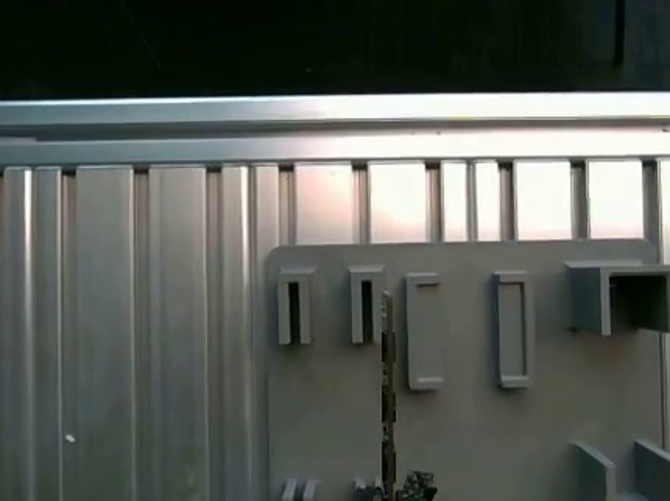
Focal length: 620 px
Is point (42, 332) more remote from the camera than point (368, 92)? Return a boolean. false
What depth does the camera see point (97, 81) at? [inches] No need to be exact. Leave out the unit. 47
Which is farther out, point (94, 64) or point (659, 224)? point (94, 64)
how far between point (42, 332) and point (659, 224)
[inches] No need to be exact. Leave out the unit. 13
